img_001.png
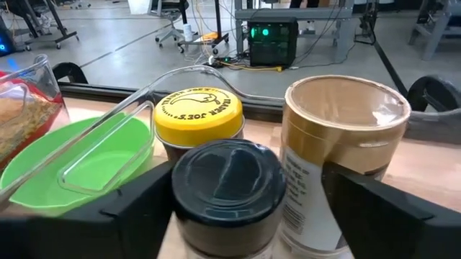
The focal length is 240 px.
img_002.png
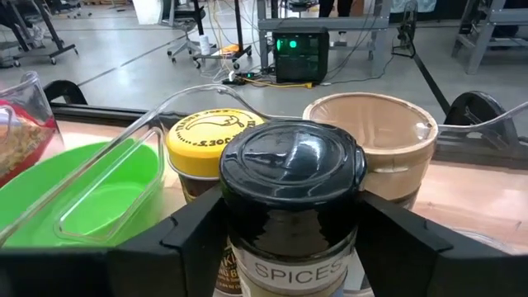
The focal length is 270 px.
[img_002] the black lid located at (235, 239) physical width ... 38 mm
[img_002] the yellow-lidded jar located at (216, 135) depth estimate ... 121 mm
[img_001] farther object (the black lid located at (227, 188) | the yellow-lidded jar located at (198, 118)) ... The yellow-lidded jar
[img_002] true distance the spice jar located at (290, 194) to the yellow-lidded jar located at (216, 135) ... 60 mm
